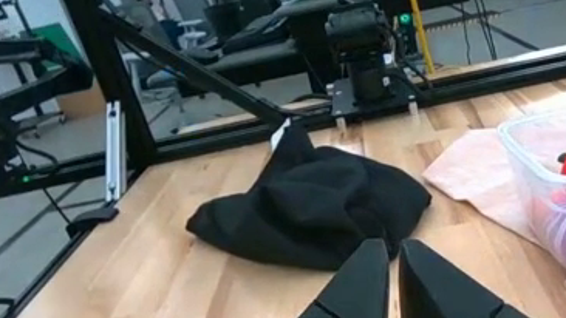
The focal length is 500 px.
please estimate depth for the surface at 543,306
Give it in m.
Roughly 0.295 m.

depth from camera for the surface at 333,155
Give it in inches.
Roughly 21.8 in.

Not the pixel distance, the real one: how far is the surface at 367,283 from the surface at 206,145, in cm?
Roughly 70.4 cm.

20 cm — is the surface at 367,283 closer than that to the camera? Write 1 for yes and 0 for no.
1

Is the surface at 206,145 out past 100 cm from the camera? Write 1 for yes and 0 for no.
0

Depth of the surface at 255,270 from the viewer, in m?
Roughly 0.429 m.

